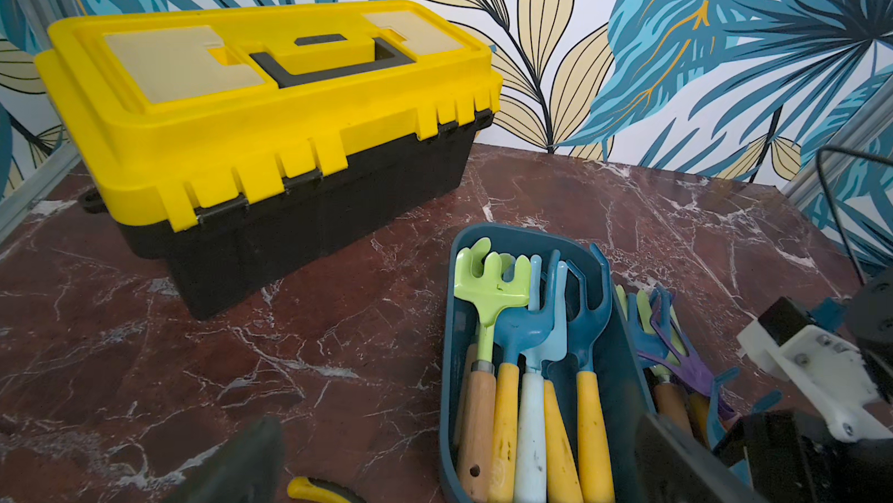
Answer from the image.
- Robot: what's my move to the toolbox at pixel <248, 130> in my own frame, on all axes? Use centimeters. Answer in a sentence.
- Your fingertips get to the toolbox at pixel <248, 130> if you move the hand 13.5 cm left, 2.7 cm up and 17.8 cm forward.
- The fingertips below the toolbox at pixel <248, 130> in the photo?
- Yes.
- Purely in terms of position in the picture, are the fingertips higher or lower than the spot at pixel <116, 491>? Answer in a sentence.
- In the picture, the fingertips appear higher than the spot at pixel <116, 491>.
